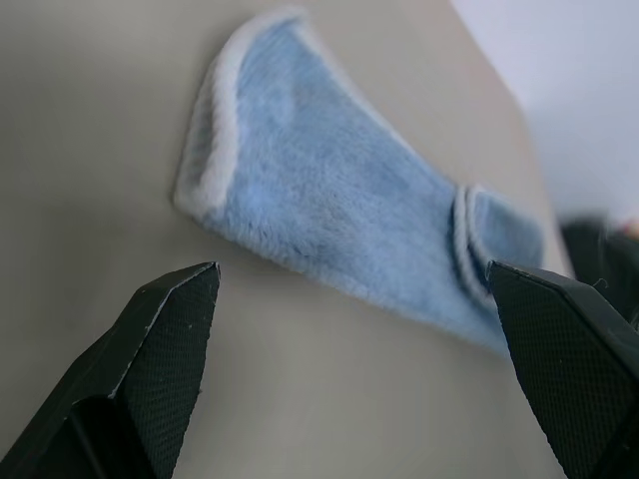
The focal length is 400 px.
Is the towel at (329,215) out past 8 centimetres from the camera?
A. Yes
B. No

A

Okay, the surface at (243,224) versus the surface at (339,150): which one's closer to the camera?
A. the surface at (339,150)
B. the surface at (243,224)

B

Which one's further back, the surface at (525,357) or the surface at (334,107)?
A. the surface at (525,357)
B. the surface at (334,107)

B

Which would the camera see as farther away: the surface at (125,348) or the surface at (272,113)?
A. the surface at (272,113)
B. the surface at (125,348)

A

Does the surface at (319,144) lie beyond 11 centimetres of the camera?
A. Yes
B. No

A

